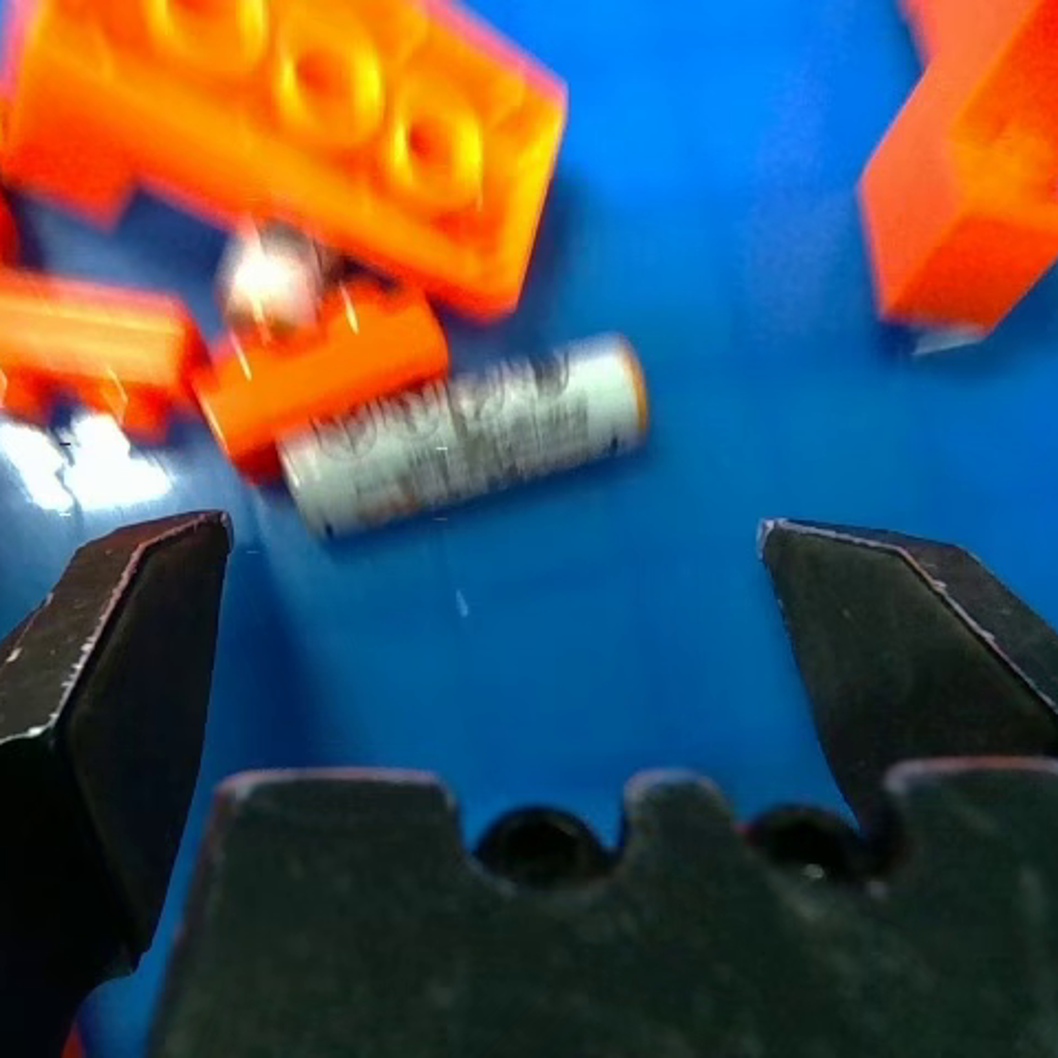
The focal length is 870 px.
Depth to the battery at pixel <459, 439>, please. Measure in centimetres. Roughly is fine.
11 centimetres.
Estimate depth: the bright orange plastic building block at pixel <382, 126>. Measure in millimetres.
101 millimetres.
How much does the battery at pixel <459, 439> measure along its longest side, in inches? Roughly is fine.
2 inches.
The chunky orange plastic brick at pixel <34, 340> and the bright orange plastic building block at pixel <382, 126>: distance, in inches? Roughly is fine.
2 inches.
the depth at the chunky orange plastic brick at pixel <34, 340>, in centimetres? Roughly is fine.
10 centimetres.
